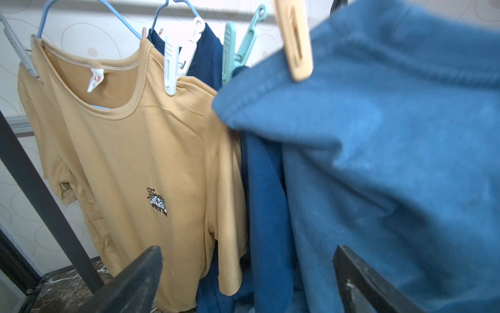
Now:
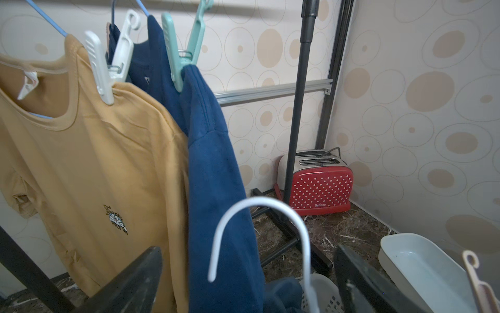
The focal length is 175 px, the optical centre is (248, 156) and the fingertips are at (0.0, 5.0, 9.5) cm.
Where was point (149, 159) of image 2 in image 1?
[199, 145]
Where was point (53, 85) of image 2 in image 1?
[116, 81]
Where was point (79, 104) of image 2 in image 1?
[142, 96]
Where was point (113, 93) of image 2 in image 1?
[177, 85]
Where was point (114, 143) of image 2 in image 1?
[170, 129]
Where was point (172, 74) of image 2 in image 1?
[223, 74]
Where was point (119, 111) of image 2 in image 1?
[180, 100]
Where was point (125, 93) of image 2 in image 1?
[188, 85]
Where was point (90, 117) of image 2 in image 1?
[151, 106]
